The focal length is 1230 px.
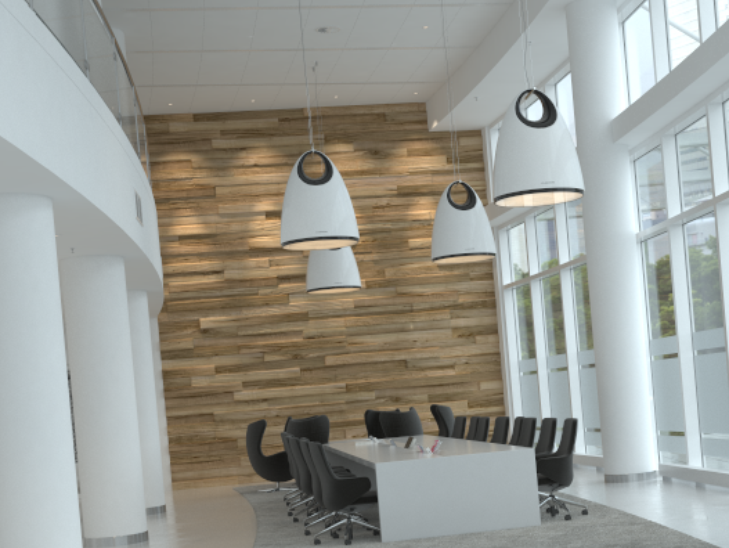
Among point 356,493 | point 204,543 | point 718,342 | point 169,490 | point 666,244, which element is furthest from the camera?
point 169,490

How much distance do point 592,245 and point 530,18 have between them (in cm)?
331

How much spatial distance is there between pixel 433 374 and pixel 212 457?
427cm

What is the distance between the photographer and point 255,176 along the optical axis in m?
22.7

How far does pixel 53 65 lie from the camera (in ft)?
30.7

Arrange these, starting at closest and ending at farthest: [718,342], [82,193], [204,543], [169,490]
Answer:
[82,193] → [204,543] → [718,342] → [169,490]

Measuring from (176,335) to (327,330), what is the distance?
2681 mm

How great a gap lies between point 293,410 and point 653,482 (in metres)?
8.93

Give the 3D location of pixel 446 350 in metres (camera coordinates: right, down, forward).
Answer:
(1.51, 1.42, 22.66)

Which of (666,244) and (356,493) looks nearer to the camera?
(356,493)

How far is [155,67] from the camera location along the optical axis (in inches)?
775

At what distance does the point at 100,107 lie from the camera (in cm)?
1119

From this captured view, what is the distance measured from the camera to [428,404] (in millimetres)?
22483

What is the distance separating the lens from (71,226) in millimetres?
11392

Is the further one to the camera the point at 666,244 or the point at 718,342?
the point at 666,244

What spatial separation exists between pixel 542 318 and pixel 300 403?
186 inches

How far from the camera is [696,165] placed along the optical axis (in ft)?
46.6

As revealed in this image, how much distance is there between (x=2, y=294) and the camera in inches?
374

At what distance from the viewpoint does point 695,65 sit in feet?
41.1

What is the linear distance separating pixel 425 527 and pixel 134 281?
21.8ft

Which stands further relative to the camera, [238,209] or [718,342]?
[238,209]

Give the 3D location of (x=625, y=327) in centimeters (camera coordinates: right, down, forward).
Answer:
(330, 66, 1533)

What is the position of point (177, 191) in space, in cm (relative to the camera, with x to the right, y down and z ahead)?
(-331, -144, 2257)
